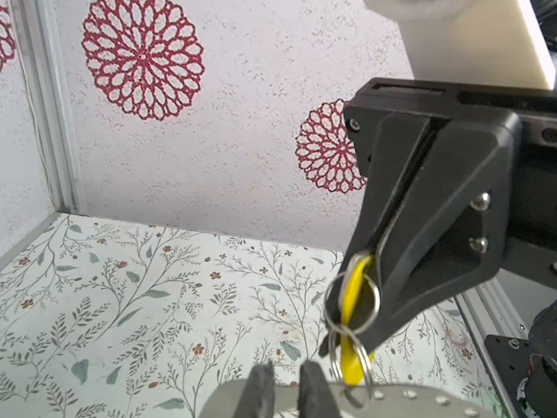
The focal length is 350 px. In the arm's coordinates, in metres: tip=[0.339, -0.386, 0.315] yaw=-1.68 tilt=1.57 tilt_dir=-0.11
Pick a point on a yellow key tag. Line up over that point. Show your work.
Yellow key tag: at (353, 283)
Going straight down, the gripper lands: below the picture
Offset right in the picture ≈ 0.022 m
Offset up in the picture ≈ 0.026 m
Picture right, in the arm's axes = (cos(yaw), sin(yaw)) = (cos(-1.68), sin(-1.68)) = (-0.109, -0.994)
Picture up, in the arm's axes = (-sin(yaw), cos(yaw)) = (0.994, -0.109)
Move = offset right × picture right + offset up × picture up = 0.022 × (-0.109, -0.994) + 0.026 × (0.994, -0.109) = (0.023, -0.025) m
Target = tip + move = (0.339, -0.386) + (0.023, -0.025) = (0.362, -0.411) m
Distance to move = √(0.023² + (-0.025)²) = 0.034 m
Lined up before the move (within 0.02 m)? 0.034 ≥ 0.02, so no
